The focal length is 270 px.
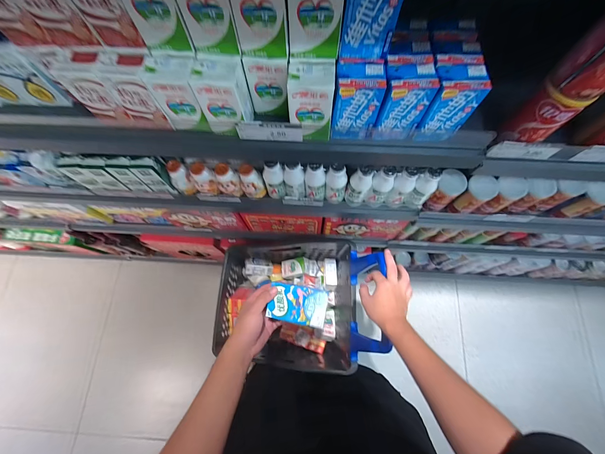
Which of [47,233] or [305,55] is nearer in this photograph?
[305,55]

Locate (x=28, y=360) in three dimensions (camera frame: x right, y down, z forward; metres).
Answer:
(-1.345, 0.655, 1.336)

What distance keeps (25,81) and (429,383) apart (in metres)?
0.795

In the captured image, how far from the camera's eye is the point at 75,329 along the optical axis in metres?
1.365

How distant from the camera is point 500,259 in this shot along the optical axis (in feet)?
3.471

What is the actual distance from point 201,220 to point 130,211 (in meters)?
0.239

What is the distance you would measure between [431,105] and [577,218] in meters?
0.636

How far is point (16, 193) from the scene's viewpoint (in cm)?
75.3

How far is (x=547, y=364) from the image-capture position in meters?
1.266

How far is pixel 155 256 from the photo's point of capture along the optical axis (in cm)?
134.7

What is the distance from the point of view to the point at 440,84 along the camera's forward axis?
35.1 cm

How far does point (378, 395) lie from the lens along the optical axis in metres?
0.574

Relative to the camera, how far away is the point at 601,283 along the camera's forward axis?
119.0cm

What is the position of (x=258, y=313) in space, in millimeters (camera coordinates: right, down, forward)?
(-78, 151, 478)

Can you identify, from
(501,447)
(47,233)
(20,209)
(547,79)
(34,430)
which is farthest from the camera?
(34,430)

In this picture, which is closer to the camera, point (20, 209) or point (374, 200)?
point (374, 200)

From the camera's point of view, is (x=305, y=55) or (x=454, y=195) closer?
(x=305, y=55)

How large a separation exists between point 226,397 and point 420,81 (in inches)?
20.65

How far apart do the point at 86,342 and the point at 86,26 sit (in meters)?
1.522

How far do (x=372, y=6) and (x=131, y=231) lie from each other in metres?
1.088

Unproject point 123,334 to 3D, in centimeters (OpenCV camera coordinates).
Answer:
(-93.5, 56.1, 141.8)

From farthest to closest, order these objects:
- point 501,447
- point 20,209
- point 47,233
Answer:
point 47,233 → point 20,209 → point 501,447

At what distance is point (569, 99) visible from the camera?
0.349 metres
